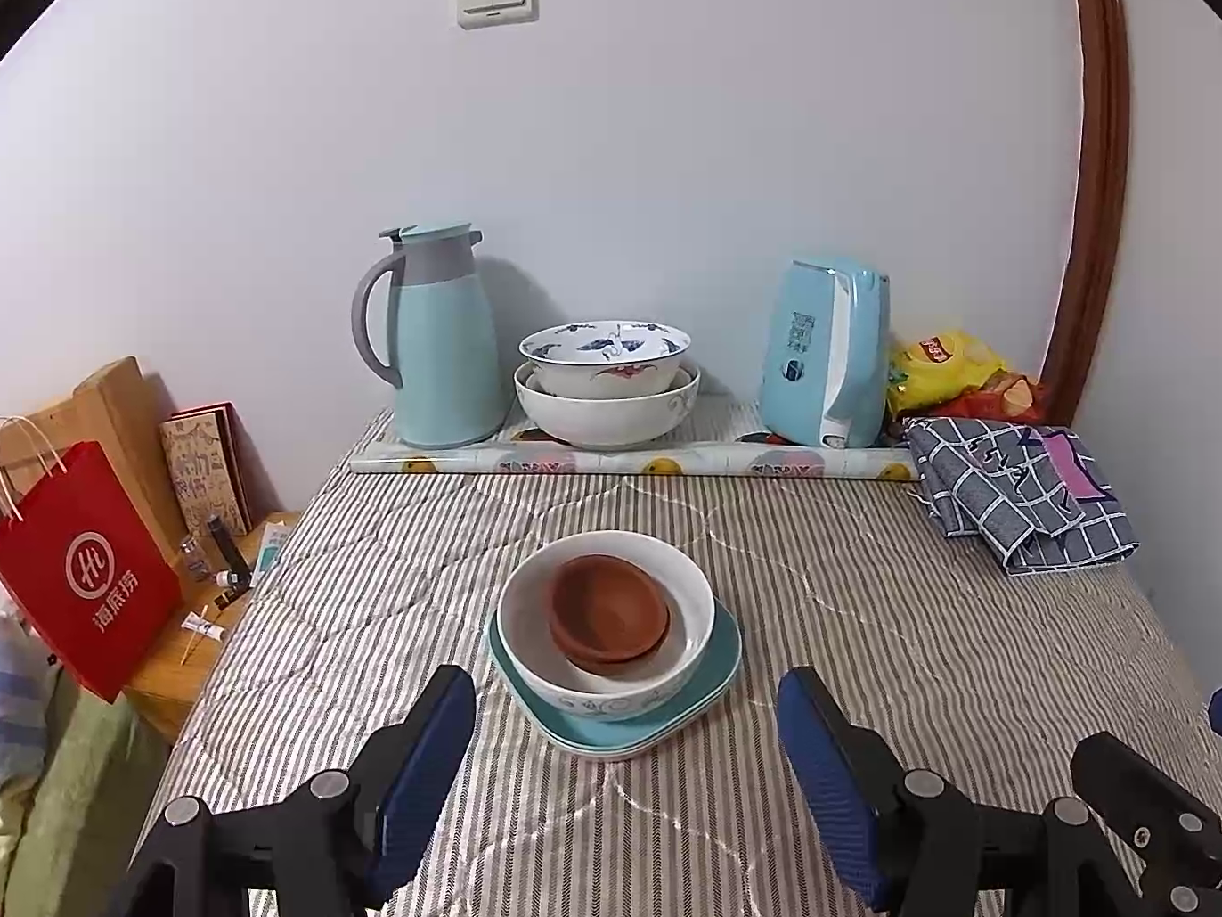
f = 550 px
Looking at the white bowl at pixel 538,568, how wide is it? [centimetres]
12.1 cm.
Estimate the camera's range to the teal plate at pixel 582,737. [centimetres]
28.1 cm.
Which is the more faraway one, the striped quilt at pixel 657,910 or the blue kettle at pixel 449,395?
The blue kettle.
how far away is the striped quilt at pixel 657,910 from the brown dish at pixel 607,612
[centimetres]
17.7 cm.
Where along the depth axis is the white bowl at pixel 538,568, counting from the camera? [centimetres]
33.4 cm.
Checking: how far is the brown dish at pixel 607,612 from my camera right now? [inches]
13.0 in.
